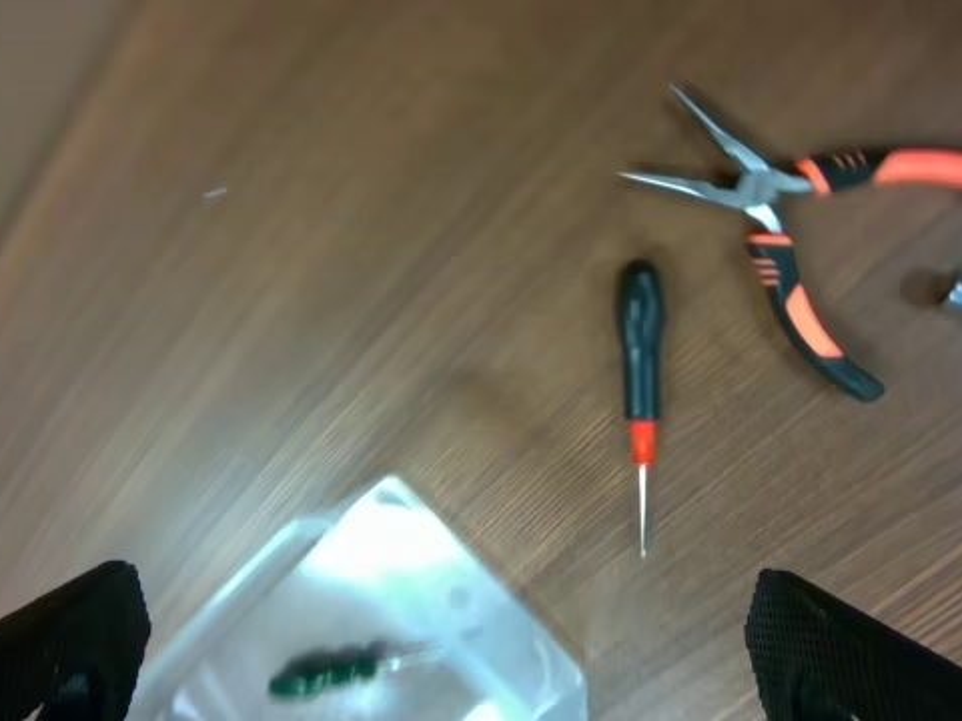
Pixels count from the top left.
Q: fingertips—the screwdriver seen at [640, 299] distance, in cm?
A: 23.5
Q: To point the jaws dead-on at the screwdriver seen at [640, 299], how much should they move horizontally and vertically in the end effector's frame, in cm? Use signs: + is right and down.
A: (8.9, 2.9)
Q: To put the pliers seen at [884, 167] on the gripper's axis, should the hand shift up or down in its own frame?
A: up
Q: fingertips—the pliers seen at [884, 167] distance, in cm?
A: 28.4
